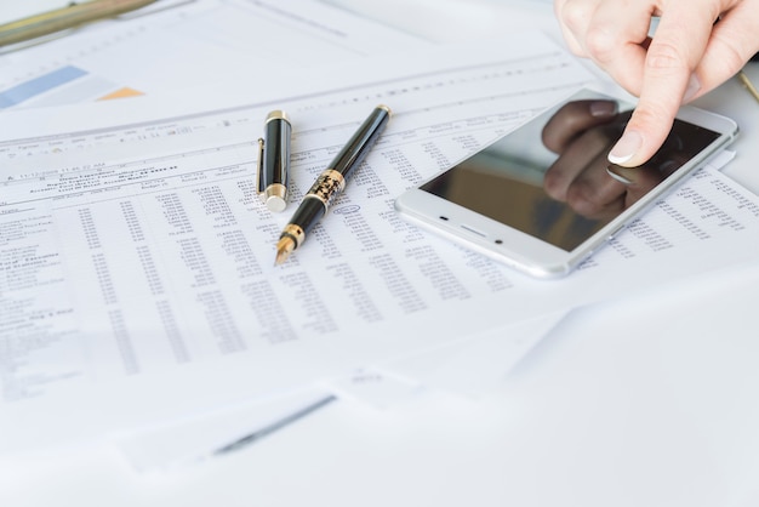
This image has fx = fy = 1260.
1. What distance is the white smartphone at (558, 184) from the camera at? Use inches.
Around 21.0 in
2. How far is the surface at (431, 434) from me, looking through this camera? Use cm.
Around 43.9 cm
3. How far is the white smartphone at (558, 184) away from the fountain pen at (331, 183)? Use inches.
Around 3.8 in
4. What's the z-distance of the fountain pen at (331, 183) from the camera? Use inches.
Around 20.9 in
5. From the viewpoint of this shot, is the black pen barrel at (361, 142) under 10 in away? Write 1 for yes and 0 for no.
0
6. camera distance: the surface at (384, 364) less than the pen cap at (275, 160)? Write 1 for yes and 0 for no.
1
